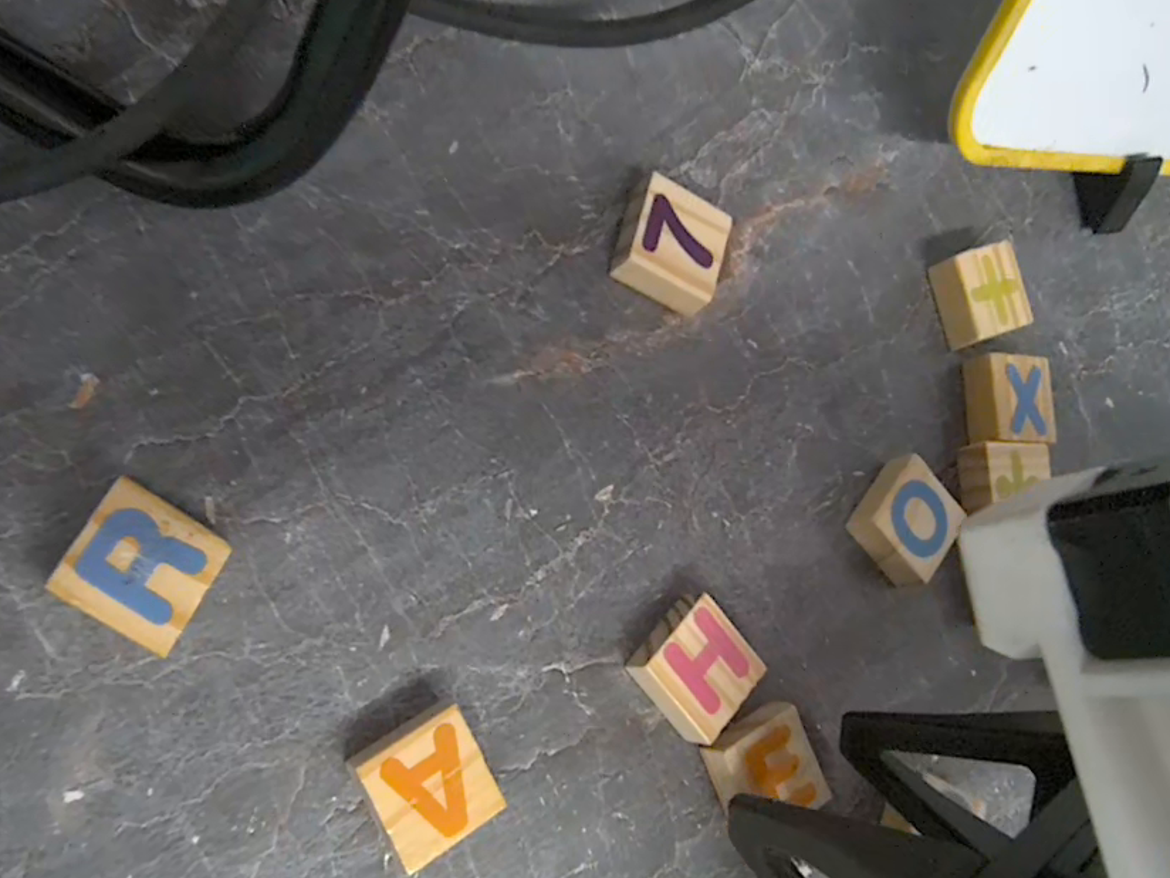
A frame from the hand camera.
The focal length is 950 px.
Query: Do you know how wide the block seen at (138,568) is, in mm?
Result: Something like 30 mm.
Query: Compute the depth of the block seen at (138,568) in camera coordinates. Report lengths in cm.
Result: Approximately 21.8 cm.
